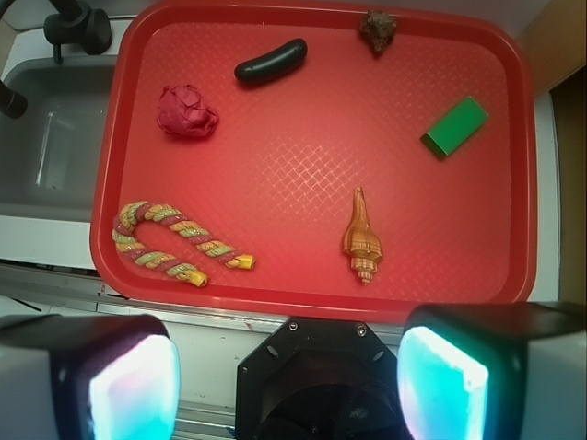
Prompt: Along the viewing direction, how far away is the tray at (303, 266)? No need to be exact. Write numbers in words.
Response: Two hundred seventy-nine millimetres.

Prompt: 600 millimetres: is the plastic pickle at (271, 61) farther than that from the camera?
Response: No.

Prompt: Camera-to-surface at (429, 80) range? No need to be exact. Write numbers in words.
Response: Three hundred one millimetres.

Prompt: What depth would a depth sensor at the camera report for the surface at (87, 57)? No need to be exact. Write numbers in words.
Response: Three hundred three millimetres.

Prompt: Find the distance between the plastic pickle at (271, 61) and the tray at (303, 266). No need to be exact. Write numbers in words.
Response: One hundred ninety-two millimetres.

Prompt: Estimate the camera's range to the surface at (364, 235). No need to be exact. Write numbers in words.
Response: Two hundred sixty-five millimetres.

